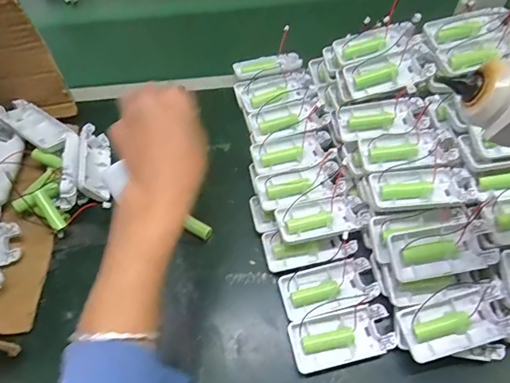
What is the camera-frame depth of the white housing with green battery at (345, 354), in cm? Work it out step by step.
Opposite edges: (293, 358), (395, 333)
Physical size across the line of sight ~ 9.9 cm
Apparent size = sqrt((395 - 293)**2 + (358 - 333)**2) = 105 px
Focal length ~ 390 px
Distance from the camera = focal length * physical size / apparent size = 390 * 9.9 / 105 = 36.8 cm
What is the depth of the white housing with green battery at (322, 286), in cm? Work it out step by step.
Opposite edges: (284, 308), (376, 282)
Physical size across the line of sight ~ 9.6 cm
Apparent size = sqrt((376 - 284)**2 + (308 - 282)**2) = 96 px
Distance from the camera = focal length * physical size / apparent size = 390 * 9.6 / 96 = 39.0 cm
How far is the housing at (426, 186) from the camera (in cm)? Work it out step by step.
Opposite edges: (368, 194), (476, 185)
Physical size across the line of sight ~ 10.7 cm
Apparent size = sqrt((476 - 368)**2 + (194 - 185)**2) = 108 px
Distance from the camera = focal length * physical size / apparent size = 390 * 10.7 / 108 = 38.6 cm
